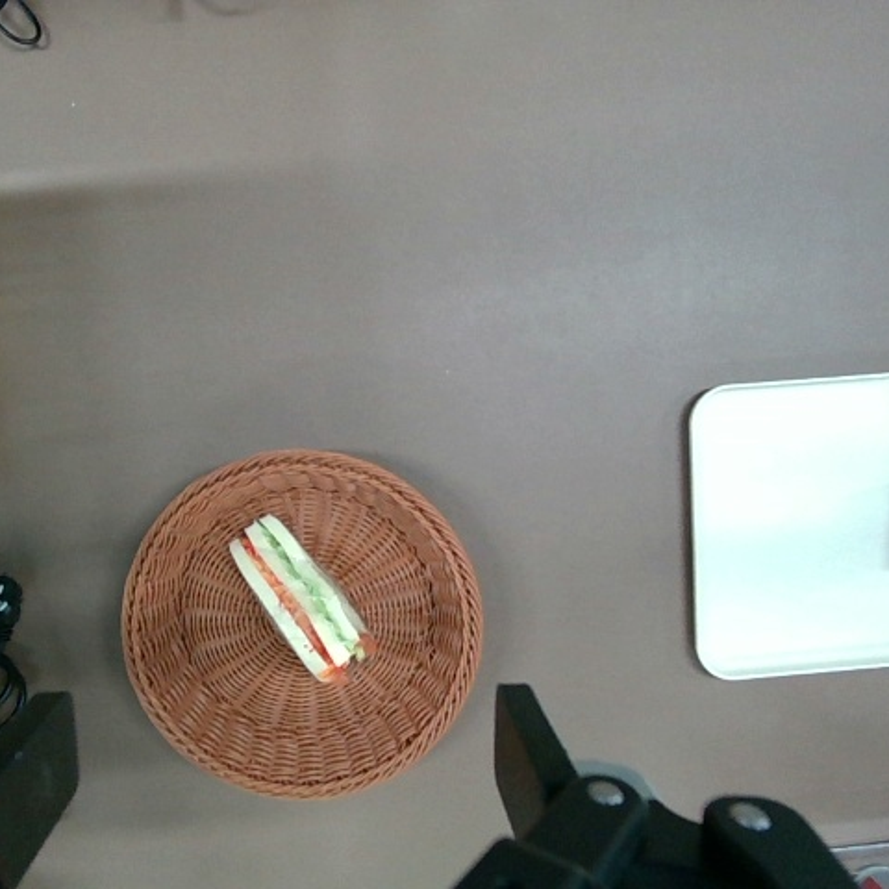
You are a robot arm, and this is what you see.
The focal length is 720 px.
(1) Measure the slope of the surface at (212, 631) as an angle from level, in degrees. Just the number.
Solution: 1
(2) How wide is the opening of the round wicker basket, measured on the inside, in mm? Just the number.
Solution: 274
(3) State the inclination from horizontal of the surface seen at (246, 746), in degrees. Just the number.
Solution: 47
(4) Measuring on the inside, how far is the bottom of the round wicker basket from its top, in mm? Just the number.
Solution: 45
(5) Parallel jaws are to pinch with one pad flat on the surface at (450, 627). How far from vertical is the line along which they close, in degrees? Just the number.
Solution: 55
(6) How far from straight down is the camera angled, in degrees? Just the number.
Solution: 7
